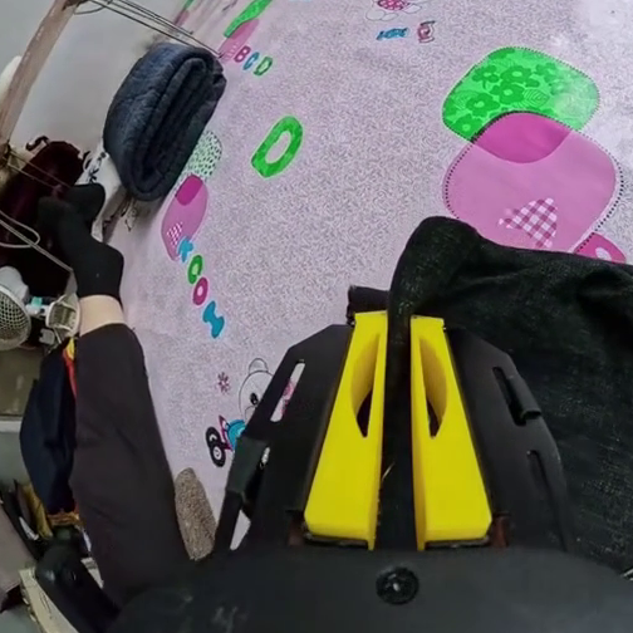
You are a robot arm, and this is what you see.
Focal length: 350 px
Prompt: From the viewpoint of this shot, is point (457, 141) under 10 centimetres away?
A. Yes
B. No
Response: B

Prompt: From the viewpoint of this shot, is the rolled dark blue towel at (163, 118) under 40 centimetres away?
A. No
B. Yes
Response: A

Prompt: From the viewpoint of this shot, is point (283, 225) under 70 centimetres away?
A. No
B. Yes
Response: B

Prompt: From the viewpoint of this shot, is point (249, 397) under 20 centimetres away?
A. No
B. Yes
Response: A

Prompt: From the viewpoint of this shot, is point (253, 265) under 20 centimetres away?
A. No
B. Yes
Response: A

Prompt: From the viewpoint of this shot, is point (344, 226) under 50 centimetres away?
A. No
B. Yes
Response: B

